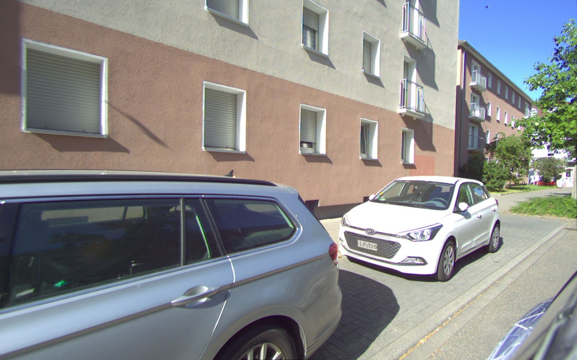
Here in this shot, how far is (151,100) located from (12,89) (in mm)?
1928

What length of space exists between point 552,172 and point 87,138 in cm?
5143

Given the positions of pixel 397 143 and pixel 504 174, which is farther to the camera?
pixel 504 174

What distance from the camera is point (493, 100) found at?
30.8m

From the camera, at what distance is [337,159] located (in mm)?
9240

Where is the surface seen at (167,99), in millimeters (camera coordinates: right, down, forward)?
(-2284, -1448, 5810)

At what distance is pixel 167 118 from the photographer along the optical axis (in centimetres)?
579

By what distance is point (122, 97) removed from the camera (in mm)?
5286

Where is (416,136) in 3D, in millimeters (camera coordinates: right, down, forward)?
(5541, -1632, 12590)

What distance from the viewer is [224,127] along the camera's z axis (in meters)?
7.01

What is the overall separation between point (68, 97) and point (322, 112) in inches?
244

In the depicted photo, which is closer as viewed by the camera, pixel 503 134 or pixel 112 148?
pixel 112 148

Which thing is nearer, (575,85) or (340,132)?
(340,132)

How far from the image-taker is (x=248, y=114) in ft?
23.1

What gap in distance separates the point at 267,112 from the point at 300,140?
1956 mm

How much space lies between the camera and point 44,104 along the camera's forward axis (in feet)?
15.9

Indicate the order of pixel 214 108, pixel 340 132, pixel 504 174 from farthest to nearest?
pixel 504 174
pixel 340 132
pixel 214 108

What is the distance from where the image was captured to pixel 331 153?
9037 millimetres

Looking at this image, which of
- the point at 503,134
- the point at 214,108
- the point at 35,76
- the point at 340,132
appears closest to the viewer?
the point at 35,76

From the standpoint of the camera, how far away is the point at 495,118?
31.5 metres

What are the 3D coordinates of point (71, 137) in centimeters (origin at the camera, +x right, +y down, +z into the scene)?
(-344, -61, 481)

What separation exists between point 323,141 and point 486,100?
1109 inches

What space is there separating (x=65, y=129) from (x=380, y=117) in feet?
30.3
